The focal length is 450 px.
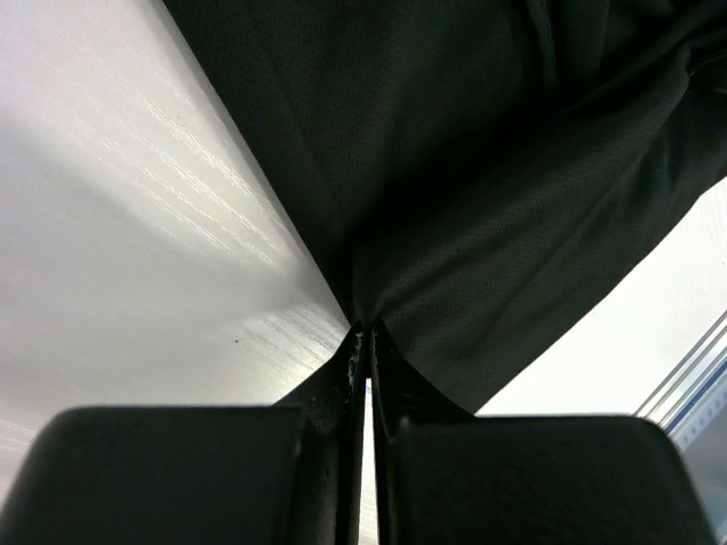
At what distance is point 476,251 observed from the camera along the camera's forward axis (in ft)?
0.489

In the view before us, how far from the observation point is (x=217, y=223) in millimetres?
131

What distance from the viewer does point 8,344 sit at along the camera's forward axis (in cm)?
11.8

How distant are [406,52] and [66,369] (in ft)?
0.447

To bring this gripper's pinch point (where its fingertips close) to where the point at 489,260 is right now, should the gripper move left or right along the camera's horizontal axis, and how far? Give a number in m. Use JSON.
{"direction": "right", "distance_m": 0.043}

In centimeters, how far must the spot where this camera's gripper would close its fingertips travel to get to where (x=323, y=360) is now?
3.1

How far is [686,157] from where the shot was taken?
0.196 metres

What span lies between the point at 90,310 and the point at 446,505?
12.6 centimetres

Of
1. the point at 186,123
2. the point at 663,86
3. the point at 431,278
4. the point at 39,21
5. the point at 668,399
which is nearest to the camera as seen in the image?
the point at 39,21

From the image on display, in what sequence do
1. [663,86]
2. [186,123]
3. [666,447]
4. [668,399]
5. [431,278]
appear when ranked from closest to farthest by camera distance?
[666,447]
[186,123]
[431,278]
[663,86]
[668,399]

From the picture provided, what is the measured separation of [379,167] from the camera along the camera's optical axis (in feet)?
0.477

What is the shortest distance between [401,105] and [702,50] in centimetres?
14.3

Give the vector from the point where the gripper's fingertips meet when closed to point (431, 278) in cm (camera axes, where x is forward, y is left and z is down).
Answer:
(-0.3, -2.2, -1.7)

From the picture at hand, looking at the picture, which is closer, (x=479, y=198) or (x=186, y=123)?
(x=186, y=123)

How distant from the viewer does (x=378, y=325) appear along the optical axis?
13.8 centimetres

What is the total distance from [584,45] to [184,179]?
14.7 cm

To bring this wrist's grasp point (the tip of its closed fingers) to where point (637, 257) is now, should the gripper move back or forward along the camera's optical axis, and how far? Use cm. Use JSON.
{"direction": "forward", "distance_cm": 6.2}

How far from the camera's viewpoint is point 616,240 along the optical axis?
193mm

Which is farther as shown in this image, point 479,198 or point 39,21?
point 479,198

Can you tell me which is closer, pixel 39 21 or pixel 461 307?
pixel 39 21

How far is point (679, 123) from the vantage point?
0.635 feet

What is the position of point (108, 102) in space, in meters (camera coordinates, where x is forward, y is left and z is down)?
(0.107, 0.064, -0.042)

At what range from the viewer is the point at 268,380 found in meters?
0.162

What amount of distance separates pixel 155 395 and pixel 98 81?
0.308 ft

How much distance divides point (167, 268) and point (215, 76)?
2.17 inches

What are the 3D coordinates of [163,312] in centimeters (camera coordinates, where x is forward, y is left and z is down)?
(13.4, 6.3, 1.2)

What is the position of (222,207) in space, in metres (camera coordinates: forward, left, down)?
(0.130, 0.043, -0.020)
